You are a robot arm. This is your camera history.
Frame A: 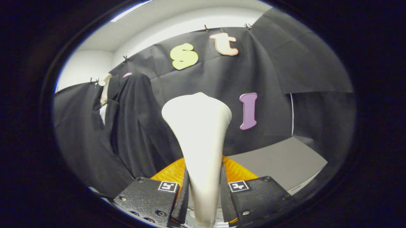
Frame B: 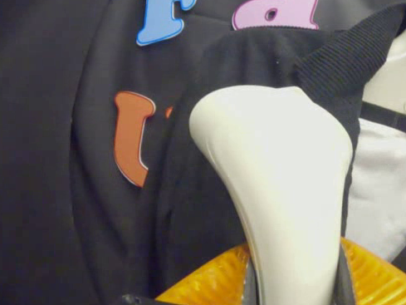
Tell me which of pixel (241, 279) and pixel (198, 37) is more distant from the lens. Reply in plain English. Pixel (198, 37) is further.
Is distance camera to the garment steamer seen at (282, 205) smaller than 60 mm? Nope.
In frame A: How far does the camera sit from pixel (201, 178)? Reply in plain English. The camera is 92 mm from pixel (201, 178).
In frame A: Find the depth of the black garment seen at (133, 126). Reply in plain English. 230 mm from the camera.
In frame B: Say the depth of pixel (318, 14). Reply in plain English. Roughly 545 mm.
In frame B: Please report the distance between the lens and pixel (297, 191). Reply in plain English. About 112 mm.
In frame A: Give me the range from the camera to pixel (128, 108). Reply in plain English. Roughly 230 mm.
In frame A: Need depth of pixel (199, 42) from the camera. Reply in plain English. Depth: 567 mm.
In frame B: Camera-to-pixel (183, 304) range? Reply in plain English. Approximately 87 mm.
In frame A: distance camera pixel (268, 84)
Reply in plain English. Approximately 632 mm.
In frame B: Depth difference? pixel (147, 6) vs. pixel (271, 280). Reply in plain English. 597 mm more distance.
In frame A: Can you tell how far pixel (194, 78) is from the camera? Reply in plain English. Maybe 628 mm.
